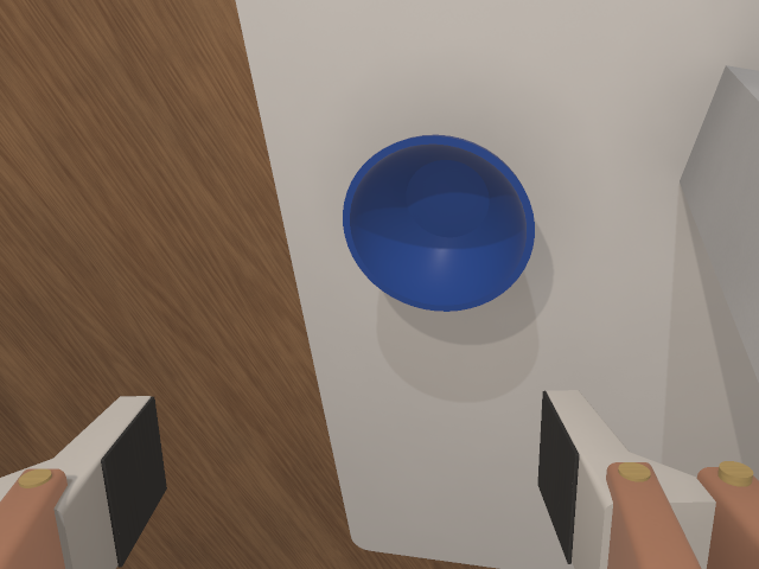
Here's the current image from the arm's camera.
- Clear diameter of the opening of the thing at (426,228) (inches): 2.9
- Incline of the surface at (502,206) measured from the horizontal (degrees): 54
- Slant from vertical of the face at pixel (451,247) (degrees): 39
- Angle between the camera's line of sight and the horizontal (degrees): 56
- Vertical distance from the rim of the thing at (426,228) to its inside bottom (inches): 1.2
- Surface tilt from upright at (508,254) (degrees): 26
